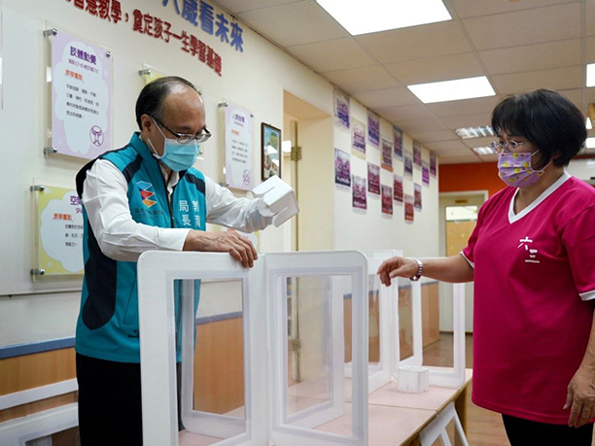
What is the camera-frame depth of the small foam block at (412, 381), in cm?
241.8
